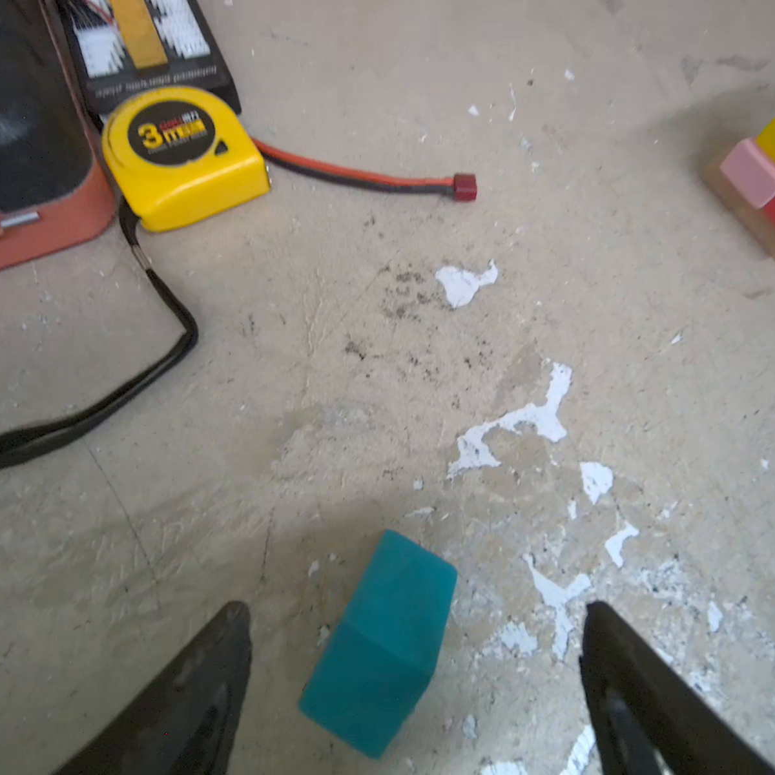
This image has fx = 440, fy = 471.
the teal block grip opening:
29 mm.
Distance (the teal block @ (380, 644), the black strap @ (81, 415)):
132 mm.
the teal block depth from viewpoint:
120 mm.
